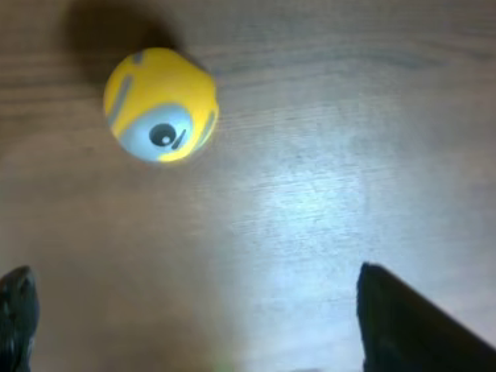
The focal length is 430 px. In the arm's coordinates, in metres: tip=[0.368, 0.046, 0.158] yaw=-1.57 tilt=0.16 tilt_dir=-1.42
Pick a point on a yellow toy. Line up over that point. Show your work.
Yellow toy: at (161, 107)
Going straight down, the gripper lands at: (148, 115)
Offset right in the picture ~ 0.005 m
Offset up in the picture ~ 0.003 m
Picture right, in the arm's axes = (cos(yaw), sin(yaw)) = (cos(-1.57), sin(-1.57)) = (0.001, -1.000)
Picture up, in the arm's axes = (-sin(yaw), cos(yaw)) = (1.000, 0.001)
Move = offset right * picture right + offset up * picture up = 0.005 * (0.001, -1.000) + 0.003 * (1.000, 0.001) = (0.003, -0.005) m
New position = tip + move = (0.368, 0.046) + (0.003, -0.005) = (0.371, 0.041) m
Distance to move = sqrt(0.003**2 + (-0.005)**2) = 0.006 m
Already lined up (within 0.02 m)? 0.006 < 0.02, so yes
